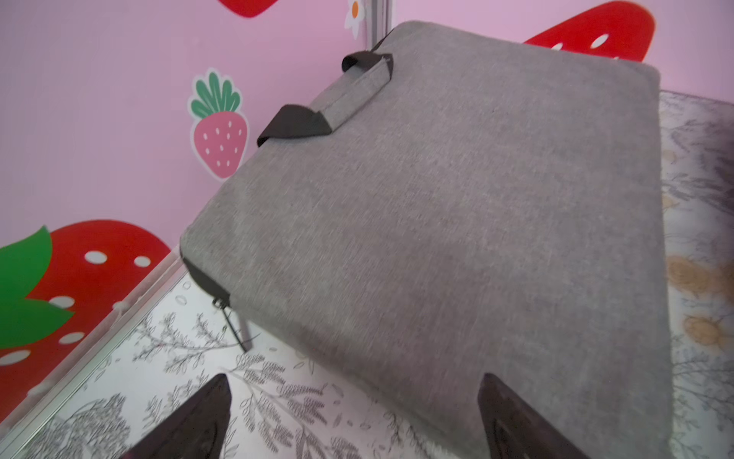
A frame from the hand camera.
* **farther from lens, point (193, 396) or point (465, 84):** point (465, 84)
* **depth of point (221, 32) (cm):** 23.8
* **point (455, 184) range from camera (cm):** 18.1
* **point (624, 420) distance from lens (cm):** 11.1
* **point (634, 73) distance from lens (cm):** 24.3
